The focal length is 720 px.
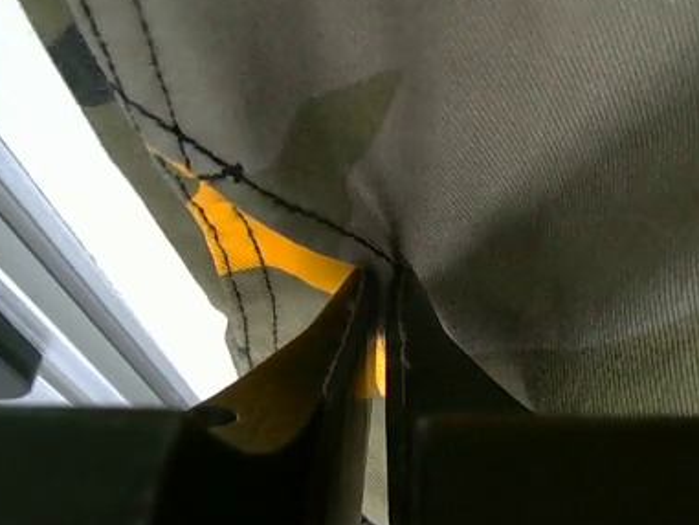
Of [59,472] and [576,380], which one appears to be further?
[576,380]

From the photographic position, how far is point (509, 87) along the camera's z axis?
0.364ft

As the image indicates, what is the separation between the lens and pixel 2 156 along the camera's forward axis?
132 millimetres

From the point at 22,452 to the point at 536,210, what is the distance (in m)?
0.107

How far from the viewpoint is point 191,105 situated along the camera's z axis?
120 millimetres

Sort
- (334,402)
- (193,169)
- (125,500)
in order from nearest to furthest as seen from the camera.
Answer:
(125,500)
(334,402)
(193,169)

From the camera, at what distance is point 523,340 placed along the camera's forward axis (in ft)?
0.492

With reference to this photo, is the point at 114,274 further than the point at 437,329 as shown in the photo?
Yes

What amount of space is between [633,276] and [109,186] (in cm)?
10.0

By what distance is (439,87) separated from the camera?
0.113 meters

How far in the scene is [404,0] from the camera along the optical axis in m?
0.103

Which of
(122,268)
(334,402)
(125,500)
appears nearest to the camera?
(125,500)

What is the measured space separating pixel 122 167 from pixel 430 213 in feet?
0.187

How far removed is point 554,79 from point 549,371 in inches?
2.72

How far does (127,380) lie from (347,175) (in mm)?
110

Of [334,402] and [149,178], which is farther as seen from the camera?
[149,178]

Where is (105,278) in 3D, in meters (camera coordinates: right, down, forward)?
(-0.053, 0.003, 0.164)

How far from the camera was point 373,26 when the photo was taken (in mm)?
108

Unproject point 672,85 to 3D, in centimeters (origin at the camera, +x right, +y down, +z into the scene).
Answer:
(5.0, -2.8, 10.6)

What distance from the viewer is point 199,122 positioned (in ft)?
0.403

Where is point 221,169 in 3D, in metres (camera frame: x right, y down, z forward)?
(-0.023, -0.017, 0.131)

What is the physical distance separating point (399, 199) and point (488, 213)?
0.055ft

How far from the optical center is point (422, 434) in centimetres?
3.5
